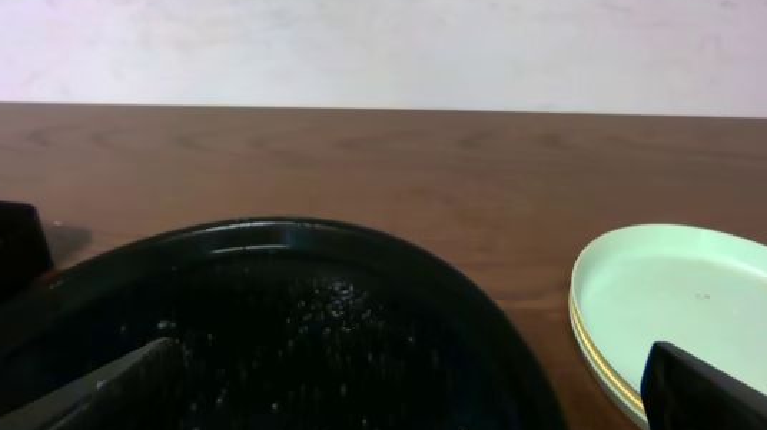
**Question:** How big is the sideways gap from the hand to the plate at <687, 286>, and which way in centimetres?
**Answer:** 19.0 right

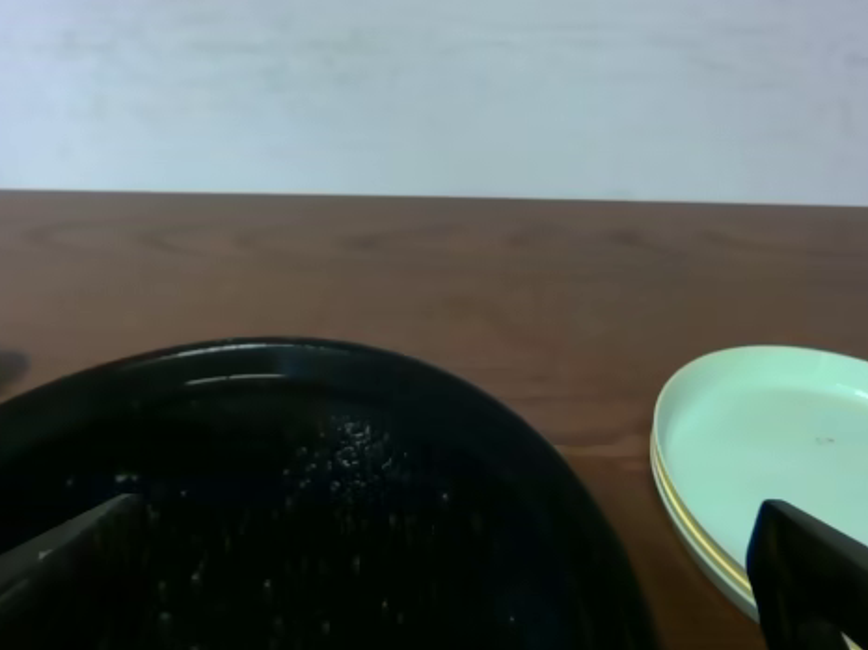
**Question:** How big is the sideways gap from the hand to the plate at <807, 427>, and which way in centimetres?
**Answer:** 19.1 right

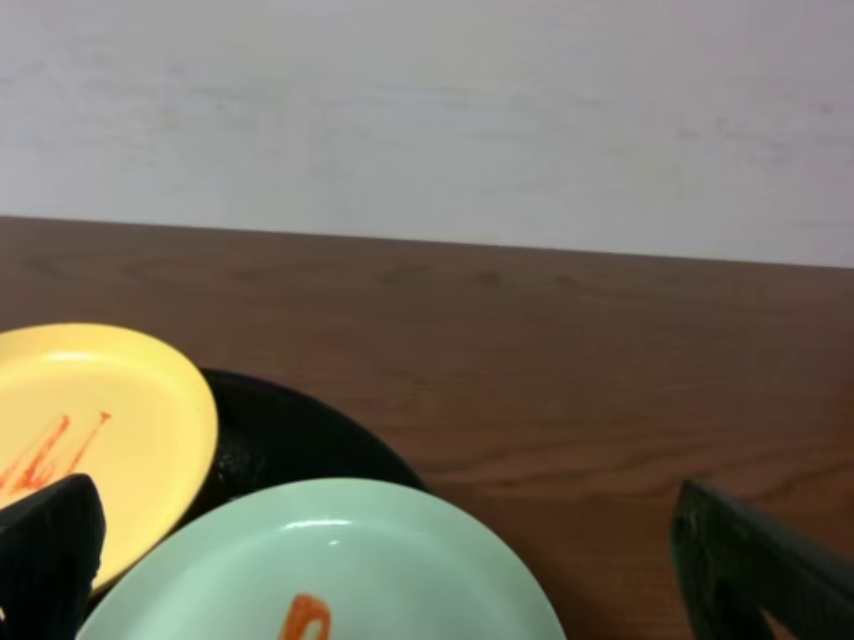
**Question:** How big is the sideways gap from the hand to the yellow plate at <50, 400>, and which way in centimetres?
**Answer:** 19.0 left

